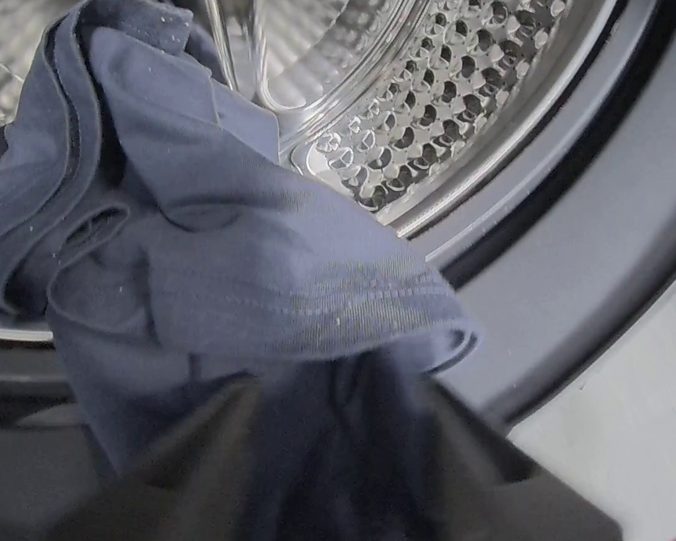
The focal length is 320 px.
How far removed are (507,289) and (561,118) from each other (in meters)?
0.068

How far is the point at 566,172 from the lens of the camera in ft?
0.323

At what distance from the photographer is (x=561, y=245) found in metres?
0.099

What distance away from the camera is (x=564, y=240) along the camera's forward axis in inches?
3.88

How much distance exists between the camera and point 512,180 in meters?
0.113

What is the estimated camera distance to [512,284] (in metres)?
0.108

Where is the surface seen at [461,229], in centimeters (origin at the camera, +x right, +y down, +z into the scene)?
(4.7, -1.5, 11.9)

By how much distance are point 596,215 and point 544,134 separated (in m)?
0.037

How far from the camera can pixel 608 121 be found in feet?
0.279

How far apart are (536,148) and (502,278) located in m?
0.052

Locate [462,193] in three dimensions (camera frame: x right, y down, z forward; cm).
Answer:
(5.1, -3.0, 12.4)

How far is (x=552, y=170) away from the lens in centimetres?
10.2

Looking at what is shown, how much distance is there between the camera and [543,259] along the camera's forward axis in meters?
0.103

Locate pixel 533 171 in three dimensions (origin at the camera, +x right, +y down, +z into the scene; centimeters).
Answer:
(7.4, -3.5, 10.7)

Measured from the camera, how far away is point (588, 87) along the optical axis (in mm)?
87
